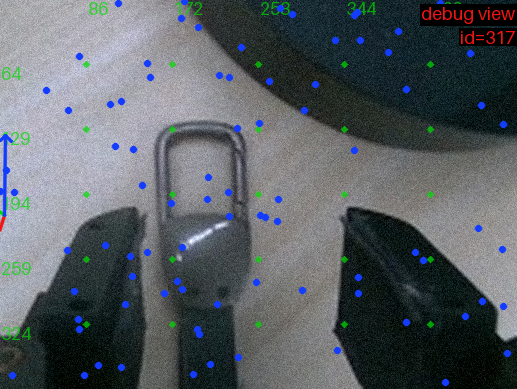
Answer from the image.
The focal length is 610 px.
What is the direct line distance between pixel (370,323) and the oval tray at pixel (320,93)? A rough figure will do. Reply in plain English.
I get 6 centimeters.
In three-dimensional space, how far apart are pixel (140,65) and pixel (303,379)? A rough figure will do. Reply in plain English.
Somewhere around 8 centimeters.
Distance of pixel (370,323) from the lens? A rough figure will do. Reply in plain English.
Estimated at 9 centimeters.
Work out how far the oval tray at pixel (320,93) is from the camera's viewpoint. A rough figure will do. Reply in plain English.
Looks like 13 centimeters.
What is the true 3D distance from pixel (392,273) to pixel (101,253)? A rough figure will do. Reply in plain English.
Best guess: 4 centimeters.
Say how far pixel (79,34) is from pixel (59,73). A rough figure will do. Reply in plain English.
The distance is about 1 centimeter.
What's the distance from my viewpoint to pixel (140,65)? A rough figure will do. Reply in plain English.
Estimated at 14 centimeters.
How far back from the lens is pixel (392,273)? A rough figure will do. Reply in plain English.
Its depth is about 8 centimeters.
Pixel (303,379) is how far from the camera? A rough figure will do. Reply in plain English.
15 centimeters, roughly.
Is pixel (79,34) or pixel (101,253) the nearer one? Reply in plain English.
Pixel (101,253) is nearer.
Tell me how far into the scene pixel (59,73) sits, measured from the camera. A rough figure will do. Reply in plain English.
I'd say 14 centimeters.
